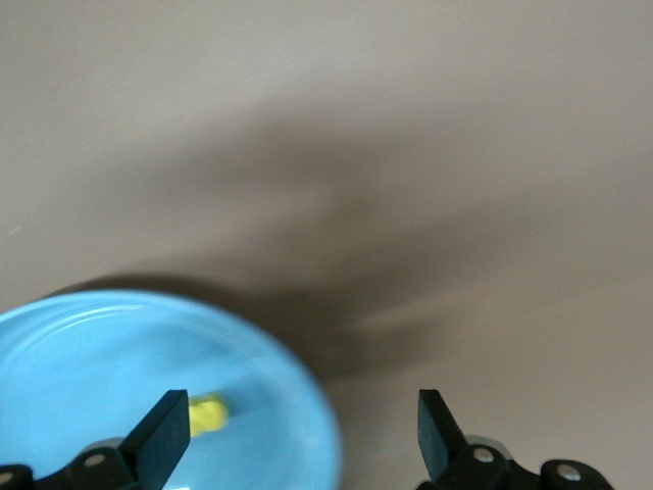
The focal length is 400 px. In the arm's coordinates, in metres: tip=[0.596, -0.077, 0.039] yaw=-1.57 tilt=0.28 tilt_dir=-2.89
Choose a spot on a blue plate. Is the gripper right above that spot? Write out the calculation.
Blue plate: pixel (89, 359)
Where the gripper would land: (303, 337)
Offset right in the image ≈ -0.106 m
Offset up in the image ≈ -0.002 m
Image right, in the arm's axes = (cos(yaw), sin(yaw)) = (cos(-1.57), sin(-1.57)) = (0.001, -1.000)
Image up, in the arm's axes = (-sin(yaw), cos(yaw)) = (1.000, 0.001)
Move = offset right × image right + offset up × image up = -0.106 × (0.001, -1.000) + (-0.002) × (1.000, 0.001) = (-0.002, 0.106) m
Goal = tip + move = (0.596, -0.077) + (-0.002, 0.106) = (0.594, 0.029) m
Distance to move = √((-0.002)² + 0.106²) = 0.106 m
Lined up (within 0.02 m)? 0.106 ≥ 0.02, so no
